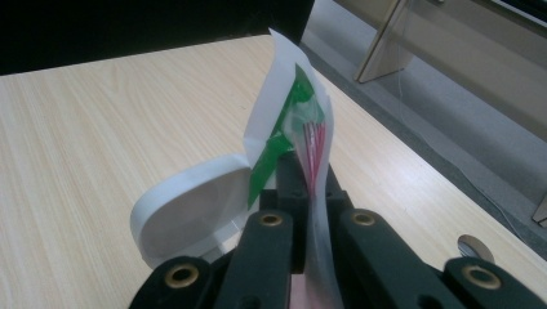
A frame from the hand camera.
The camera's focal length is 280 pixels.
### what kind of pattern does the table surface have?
woodgrain

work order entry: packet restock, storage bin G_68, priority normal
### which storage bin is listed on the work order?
bin G_68

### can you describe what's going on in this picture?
a black gripper is holding a thin white, green and pink packet over a light wood table, next to a rounded white container.

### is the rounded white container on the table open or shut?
it's open

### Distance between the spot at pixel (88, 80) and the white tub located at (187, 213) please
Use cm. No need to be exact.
around 38 centimetres

